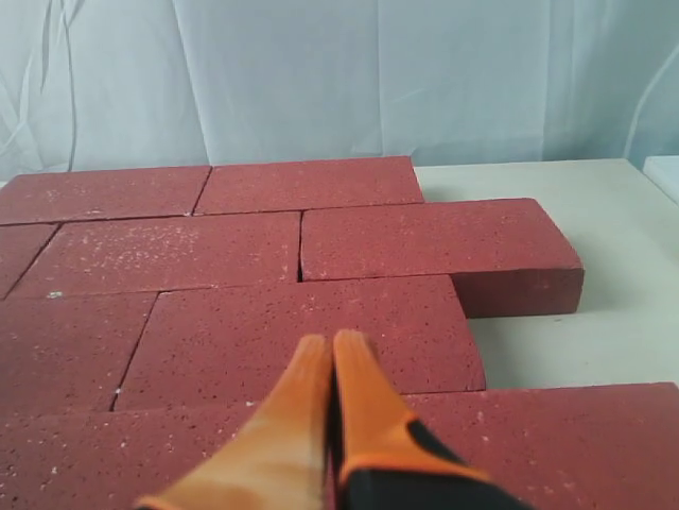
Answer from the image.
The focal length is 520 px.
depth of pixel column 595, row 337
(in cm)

43.3 cm

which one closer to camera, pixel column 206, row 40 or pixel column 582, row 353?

pixel column 582, row 353

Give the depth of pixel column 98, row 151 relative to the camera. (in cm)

73.2 cm

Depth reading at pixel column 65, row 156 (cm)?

73.8 cm

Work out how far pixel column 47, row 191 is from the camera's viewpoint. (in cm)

58.5 cm

